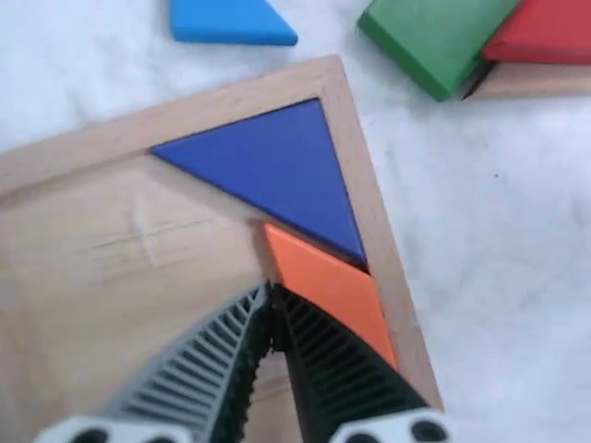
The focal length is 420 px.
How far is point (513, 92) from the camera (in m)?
0.128
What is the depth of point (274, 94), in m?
0.116
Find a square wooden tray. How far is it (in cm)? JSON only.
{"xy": [365, 199], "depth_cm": 12.1}
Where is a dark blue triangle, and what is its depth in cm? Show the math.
Pixel: (272, 166)
Endpoints: (258, 208), (316, 99)
Apparent size = √((316 − 258)² + (208 − 99)²) = 123 px
Real size ≈ 3.5 cm
Distance from the camera = focal length × real size / apparent size = 420 × 3.5 / 123 = 12.0 cm
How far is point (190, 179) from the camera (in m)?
0.120
